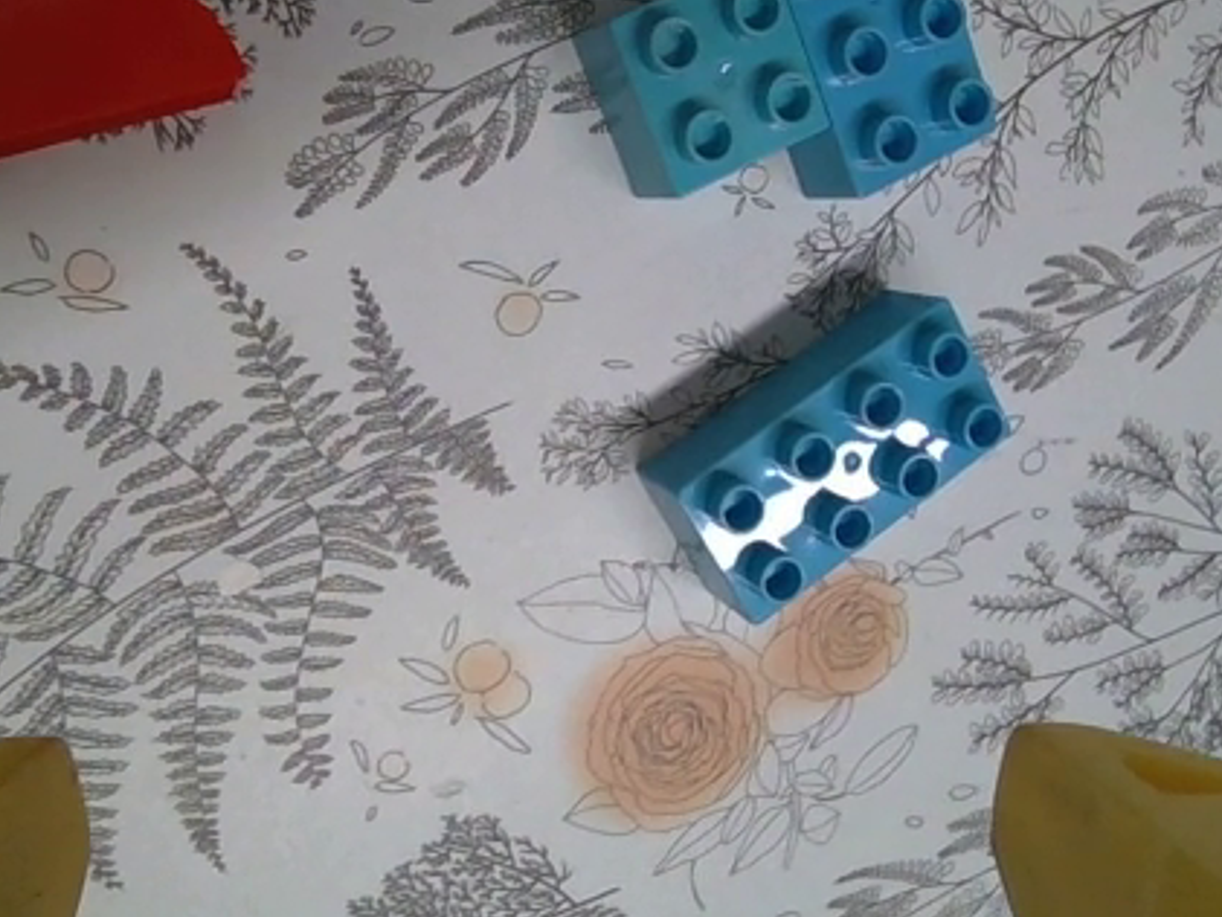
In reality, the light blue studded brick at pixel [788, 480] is 0.035 metres wide.
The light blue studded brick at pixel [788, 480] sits 0.203 metres from the camera.
